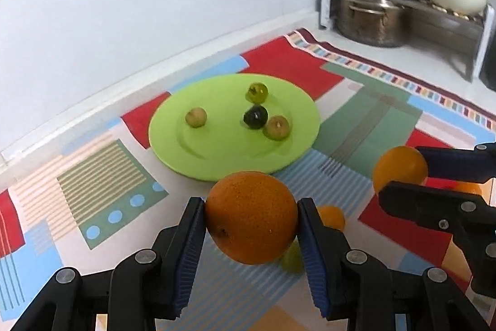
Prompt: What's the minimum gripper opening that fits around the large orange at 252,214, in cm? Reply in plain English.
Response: In reality, the large orange at 252,214 is 3.7 cm wide.

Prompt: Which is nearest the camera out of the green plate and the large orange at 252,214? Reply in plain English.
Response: Checking the green plate against the large orange at 252,214, the one with less depth is the large orange.

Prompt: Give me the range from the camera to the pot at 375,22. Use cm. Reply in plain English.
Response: In camera coordinates, the pot at 375,22 has a depth of 52.8 cm.

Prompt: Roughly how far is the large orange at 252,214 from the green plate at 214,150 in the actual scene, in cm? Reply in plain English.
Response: Between the large orange at 252,214 and the green plate at 214,150, the distance is 22.9 cm.

